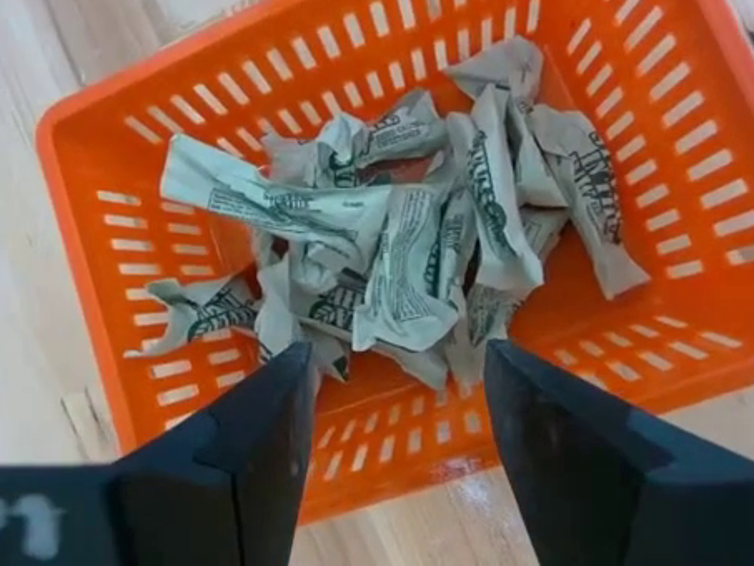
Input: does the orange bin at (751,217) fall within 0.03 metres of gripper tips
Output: No
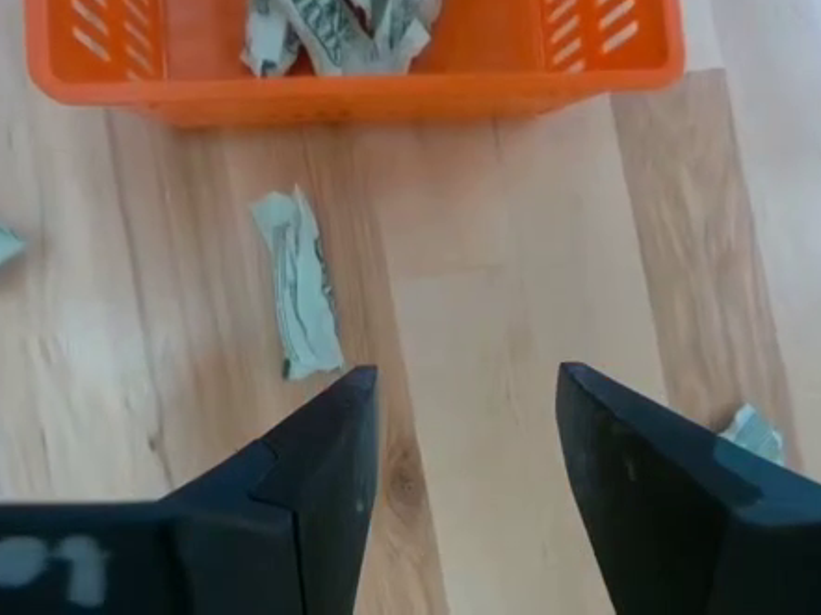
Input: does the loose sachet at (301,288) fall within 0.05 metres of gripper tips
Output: No
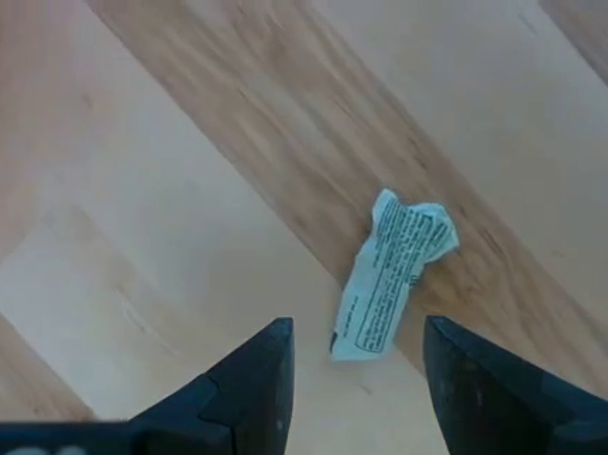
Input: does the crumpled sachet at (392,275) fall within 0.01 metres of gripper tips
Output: No
